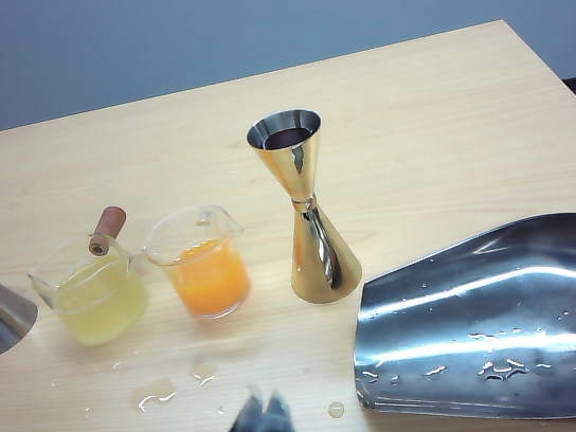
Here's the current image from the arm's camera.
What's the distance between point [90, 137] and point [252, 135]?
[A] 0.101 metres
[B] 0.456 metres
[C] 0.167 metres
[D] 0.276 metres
[B]
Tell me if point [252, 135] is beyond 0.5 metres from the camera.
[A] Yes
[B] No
[B]
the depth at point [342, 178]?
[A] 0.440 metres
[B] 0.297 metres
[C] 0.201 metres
[A]
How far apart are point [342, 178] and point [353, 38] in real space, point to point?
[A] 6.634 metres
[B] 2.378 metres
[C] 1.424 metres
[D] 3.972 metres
[C]
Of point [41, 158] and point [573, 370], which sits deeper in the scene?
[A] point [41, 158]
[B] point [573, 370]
[A]
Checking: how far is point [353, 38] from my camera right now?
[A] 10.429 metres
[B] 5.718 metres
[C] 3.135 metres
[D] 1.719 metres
[D]
